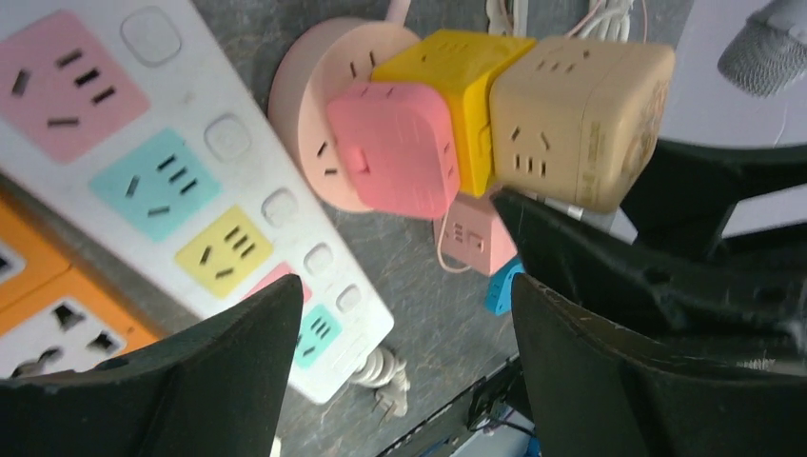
> The long white power strip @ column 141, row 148 would end up on which side, right or left, if the picture were turned through 180°?
right
> Does nudging the pink plug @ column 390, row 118 on its left side, as the camera sees it, move it farther or closer, relative to the long white power strip?
farther
> If objects in the photo were listed from top to bottom, which of the yellow cube @ column 458, row 59 or the long white power strip would come later?
the long white power strip
